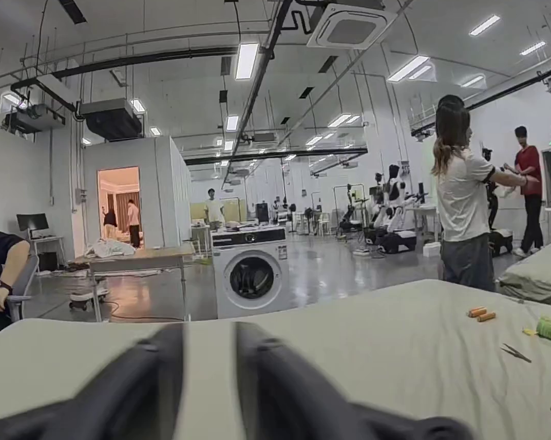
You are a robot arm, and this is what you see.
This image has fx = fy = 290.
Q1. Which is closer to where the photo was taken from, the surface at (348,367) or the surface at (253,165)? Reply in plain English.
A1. The surface at (348,367) is closer.

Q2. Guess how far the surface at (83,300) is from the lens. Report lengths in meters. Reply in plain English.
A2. It's 2.67 m away.

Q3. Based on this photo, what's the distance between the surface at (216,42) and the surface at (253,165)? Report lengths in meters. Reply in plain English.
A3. ~3.84 m

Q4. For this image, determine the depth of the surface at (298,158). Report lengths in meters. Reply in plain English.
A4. It's about 9.06 m away.

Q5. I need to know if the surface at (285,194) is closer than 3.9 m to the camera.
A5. No

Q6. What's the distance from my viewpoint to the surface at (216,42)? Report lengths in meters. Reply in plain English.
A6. It's 6.05 m away.

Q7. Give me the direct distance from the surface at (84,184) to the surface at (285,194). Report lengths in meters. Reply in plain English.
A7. I'd say 5.76 m.

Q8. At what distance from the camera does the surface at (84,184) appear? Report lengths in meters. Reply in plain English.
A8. Close to 6.21 m.

